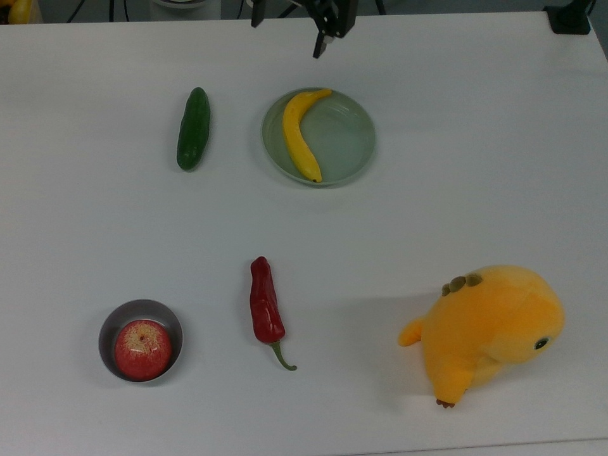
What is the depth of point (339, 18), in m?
0.64
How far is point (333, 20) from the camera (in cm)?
66.4
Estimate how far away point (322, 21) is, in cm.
65.4
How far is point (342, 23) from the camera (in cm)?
63.9
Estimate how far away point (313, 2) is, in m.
0.64
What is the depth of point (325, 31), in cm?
66.0
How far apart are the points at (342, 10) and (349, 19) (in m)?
0.03
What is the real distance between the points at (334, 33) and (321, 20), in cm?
2.1
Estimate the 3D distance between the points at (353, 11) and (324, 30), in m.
0.04
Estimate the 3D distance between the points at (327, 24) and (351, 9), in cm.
3.6
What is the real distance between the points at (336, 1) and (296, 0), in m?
0.05
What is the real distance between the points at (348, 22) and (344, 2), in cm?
4.0
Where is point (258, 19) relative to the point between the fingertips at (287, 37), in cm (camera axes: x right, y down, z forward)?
-3.6, -2.4, 0.2
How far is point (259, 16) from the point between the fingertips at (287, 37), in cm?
4.4
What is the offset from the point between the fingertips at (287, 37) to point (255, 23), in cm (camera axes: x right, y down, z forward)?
-4.0, -1.9, 0.1
